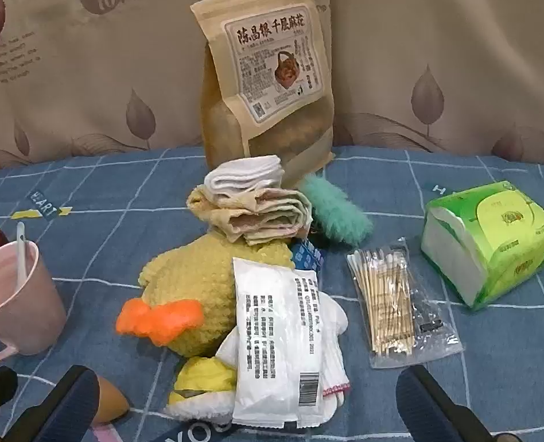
Input: Let me check the distance from the white packet at (279, 341) to the yellow sock at (201, 381). [centimeters]
Output: 6.0
Input: Which is the more faraway one, the yellow sock at (201, 381) or the upright snack bag at (267, 88)?
Output: upright snack bag
Input: What distance is the point at (255, 78) from the camera at? [centimeters]
Output: 34.4
Input: Let me check the distance from the upright snack bag at (267, 88) to the plush duck at (193, 289). [centimeters]
Output: 23.6
Input: Along the viewing direction, how far away is the plush duck at (193, 289)? [centimeters]
Output: 23.2
Input: The white packet at (279, 341) — depth? [centimeters]
Output: 20.5
Input: Estimate the distance between the camera and the point at (508, 347). [centimeters]
Output: 24.5
Input: depth from camera for the point at (527, 218)
[centimeters]
Output: 27.6
